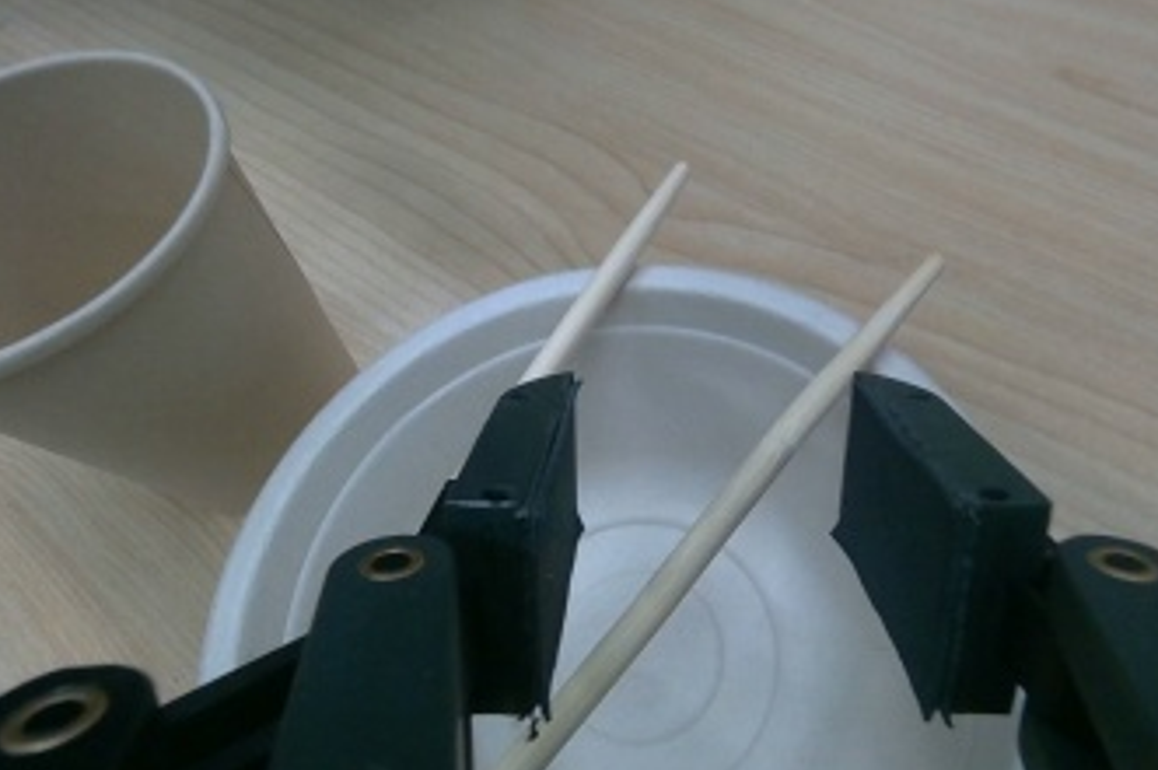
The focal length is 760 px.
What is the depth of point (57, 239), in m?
0.162
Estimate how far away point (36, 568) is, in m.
0.184
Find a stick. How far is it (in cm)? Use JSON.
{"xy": [592, 302], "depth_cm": 14.5}
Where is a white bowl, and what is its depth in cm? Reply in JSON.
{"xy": [760, 712], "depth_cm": 15.2}
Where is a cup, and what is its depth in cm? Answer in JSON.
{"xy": [124, 337], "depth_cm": 12.0}
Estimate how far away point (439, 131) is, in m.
0.246
